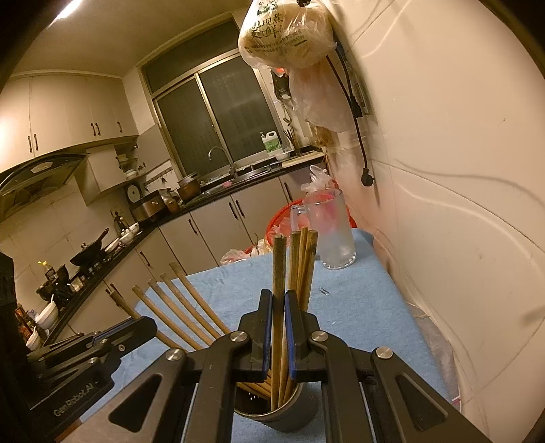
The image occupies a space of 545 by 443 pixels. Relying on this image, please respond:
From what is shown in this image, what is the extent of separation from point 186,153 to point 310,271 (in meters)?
2.199

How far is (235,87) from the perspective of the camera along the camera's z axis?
62.88 inches

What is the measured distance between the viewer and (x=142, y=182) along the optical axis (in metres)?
1.913

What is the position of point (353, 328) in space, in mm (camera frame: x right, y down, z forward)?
(118, 132, 275)

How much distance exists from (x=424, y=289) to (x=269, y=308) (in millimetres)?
456

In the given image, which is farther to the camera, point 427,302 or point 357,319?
point 427,302

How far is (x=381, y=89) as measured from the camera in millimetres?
282

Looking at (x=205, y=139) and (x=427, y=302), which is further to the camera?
(x=205, y=139)

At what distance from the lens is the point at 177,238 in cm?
161.5

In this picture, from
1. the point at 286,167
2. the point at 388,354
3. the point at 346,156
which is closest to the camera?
the point at 388,354

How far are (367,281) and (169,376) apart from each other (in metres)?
0.359

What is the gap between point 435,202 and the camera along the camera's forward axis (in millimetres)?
272

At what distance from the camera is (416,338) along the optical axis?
0.684ft

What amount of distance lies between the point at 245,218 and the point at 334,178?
0.698m

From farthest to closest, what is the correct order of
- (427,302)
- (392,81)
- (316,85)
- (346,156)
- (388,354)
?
(346,156) > (316,85) > (427,302) > (392,81) > (388,354)

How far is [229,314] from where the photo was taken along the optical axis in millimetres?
406

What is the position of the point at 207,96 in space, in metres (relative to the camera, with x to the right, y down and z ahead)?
(-0.659, -1.417, 1.626)

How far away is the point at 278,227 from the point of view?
30.07 inches

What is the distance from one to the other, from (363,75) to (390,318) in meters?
0.471

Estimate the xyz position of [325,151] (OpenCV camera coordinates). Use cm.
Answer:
(31.6, -54.3, 116.7)

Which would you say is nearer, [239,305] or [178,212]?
[239,305]

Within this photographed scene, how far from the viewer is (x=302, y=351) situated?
7.0cm
